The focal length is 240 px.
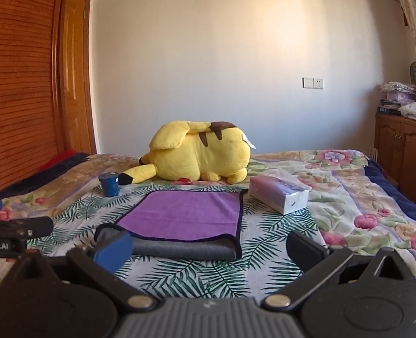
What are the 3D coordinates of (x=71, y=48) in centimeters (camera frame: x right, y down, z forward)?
(-118.3, -105.5, 158.4)

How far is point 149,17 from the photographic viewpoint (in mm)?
1675

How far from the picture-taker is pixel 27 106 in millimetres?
774

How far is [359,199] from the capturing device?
0.633m

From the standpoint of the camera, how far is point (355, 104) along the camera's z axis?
5.189 feet

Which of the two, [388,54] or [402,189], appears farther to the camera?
[388,54]

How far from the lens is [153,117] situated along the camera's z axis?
1.931 metres

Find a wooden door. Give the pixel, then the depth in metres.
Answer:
(78, 75), 1.735 metres

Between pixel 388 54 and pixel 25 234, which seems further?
pixel 388 54

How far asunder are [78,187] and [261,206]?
65.7 cm

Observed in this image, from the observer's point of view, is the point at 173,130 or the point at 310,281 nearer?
the point at 310,281

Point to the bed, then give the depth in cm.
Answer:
[367, 198], 62.8 cm

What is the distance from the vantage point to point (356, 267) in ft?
0.240

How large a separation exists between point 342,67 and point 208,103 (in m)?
1.151

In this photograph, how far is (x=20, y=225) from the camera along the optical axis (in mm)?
131

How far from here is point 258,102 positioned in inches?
68.80

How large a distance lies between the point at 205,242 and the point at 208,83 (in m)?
1.571

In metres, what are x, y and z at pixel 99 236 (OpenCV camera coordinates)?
(-0.224, 0.135, 0.429)

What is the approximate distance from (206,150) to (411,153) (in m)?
1.333

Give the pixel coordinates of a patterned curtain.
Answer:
(414, 21)
